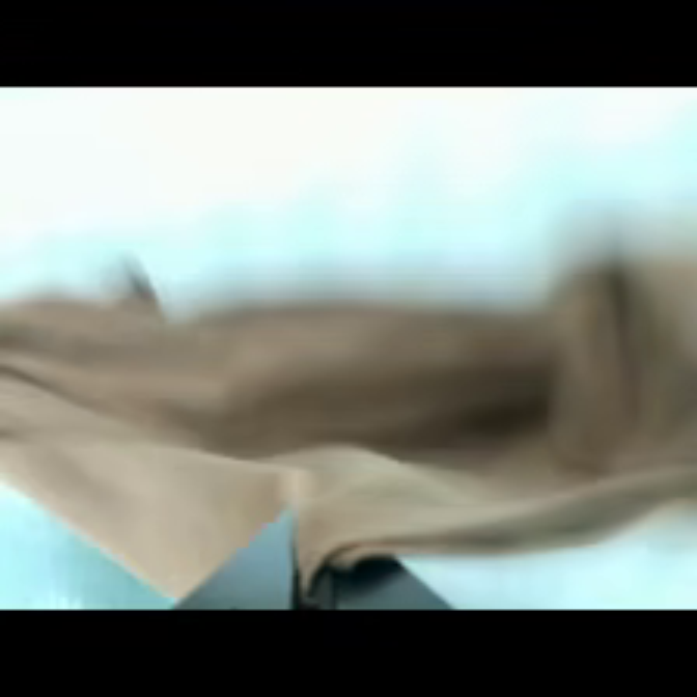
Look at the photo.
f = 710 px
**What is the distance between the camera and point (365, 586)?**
~140 millimetres

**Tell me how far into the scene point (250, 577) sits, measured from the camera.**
~144 millimetres

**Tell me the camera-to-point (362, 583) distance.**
~142 millimetres

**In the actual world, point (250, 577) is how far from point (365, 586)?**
~23 millimetres

